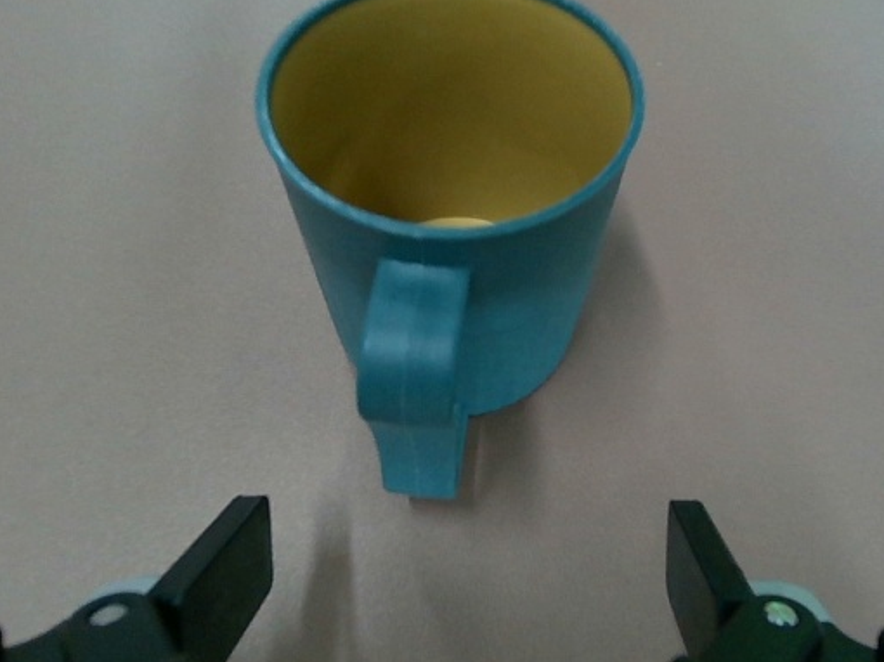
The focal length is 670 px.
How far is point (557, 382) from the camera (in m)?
0.20
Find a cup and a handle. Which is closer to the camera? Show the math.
Cup: at (449, 115), depth ≈ 19.7 cm
Handle: at (408, 392), depth ≈ 11.8 cm
Depths: 11.8 < 19.7
Closer: handle
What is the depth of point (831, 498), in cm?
18.9
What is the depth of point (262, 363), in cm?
20.1
